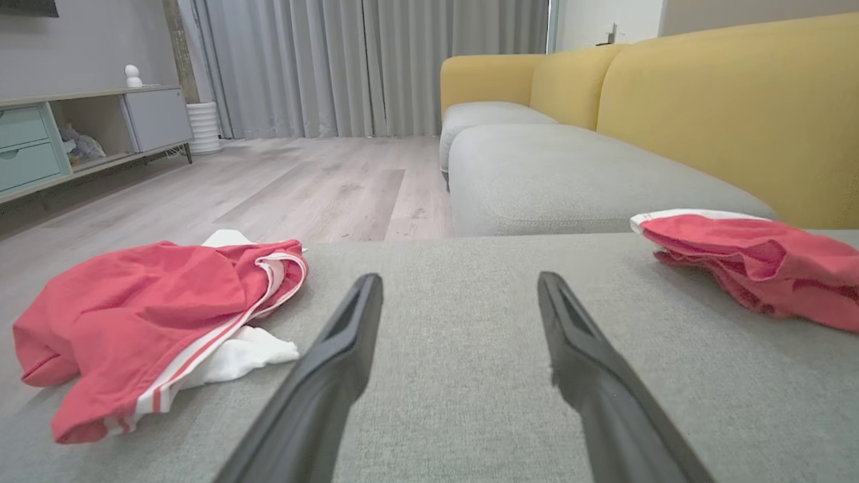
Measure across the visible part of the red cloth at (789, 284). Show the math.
True span ≈ 7.0 cm
Endpoints: (781, 318), (804, 231)
Span in pixels = √((804 - 781)² + (318 - 231)²) = 90 px
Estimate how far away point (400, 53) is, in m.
3.395
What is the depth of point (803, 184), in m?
0.705
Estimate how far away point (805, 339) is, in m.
0.273
